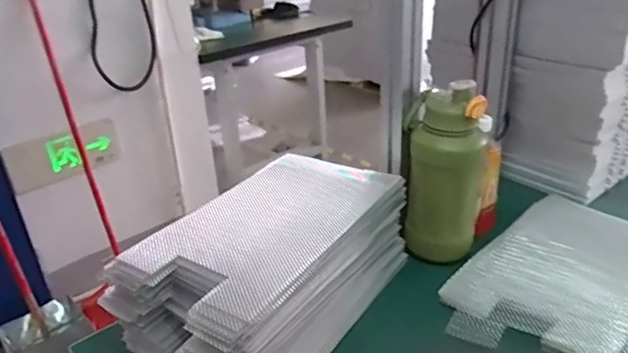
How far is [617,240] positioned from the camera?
740mm

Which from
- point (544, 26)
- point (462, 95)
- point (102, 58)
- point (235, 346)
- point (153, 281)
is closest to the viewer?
point (235, 346)

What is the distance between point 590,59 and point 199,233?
62.3 cm

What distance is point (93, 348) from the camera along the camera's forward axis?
62.4 cm

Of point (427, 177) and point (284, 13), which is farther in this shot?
point (284, 13)

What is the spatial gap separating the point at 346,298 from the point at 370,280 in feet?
0.183

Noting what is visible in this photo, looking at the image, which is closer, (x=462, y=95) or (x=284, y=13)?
(x=462, y=95)

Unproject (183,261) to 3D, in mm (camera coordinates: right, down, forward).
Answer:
(-147, 96, 586)

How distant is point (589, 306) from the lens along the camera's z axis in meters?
0.610

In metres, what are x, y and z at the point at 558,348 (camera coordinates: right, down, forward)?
(0.268, 0.188, 0.571)

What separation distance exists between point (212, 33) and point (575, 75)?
65.82 inches

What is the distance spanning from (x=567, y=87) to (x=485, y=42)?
0.480 ft

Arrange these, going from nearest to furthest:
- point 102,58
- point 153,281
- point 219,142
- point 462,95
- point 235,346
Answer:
point 235,346 → point 153,281 → point 462,95 → point 102,58 → point 219,142

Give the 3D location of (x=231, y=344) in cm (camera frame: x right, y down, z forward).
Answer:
(-7.7, 15.6, 48.6)

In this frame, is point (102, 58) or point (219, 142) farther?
point (219, 142)

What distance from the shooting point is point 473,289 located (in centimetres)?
66.3

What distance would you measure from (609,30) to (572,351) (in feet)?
1.517

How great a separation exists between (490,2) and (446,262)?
1.348 feet

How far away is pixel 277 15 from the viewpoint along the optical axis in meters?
2.528

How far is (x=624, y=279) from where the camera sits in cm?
64.8

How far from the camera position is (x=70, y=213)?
1.641 m

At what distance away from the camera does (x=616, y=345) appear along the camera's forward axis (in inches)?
21.93

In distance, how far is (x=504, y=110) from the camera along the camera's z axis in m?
0.898
